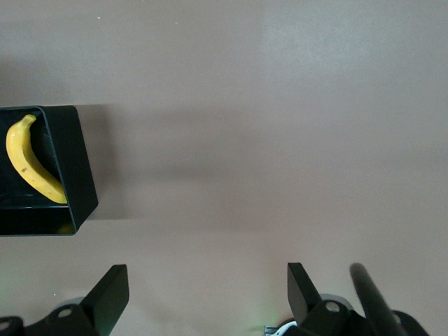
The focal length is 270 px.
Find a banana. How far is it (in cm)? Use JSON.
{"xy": [31, 167], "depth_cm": 53.5}
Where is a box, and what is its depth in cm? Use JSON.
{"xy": [73, 183], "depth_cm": 50.0}
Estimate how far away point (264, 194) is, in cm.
56.2
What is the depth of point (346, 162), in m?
0.526
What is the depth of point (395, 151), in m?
0.512
